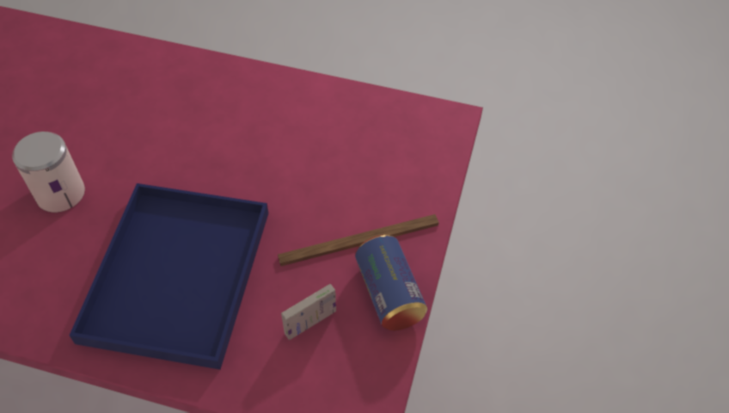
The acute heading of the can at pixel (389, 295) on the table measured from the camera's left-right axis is 71°.
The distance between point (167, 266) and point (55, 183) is 8.0 inches.
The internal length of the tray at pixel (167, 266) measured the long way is 9.9 inches.
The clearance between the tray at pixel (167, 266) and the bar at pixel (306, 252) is 1.3 inches.
